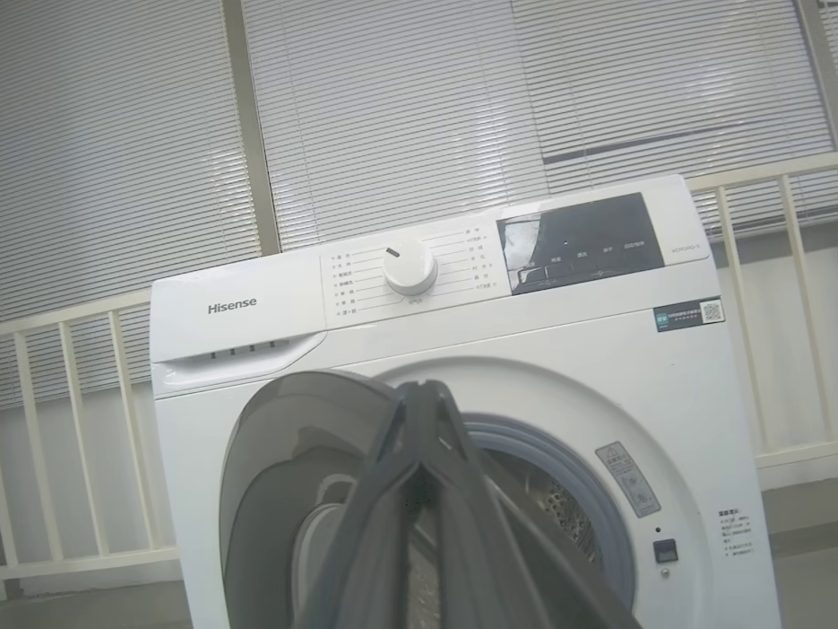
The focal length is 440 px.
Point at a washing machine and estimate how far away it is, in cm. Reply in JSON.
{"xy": [539, 301], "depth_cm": 41.3}
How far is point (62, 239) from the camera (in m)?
1.330
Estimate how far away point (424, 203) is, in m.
1.234
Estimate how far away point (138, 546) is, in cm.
116.4
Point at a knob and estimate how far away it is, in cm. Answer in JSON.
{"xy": [409, 258], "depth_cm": 41.8}
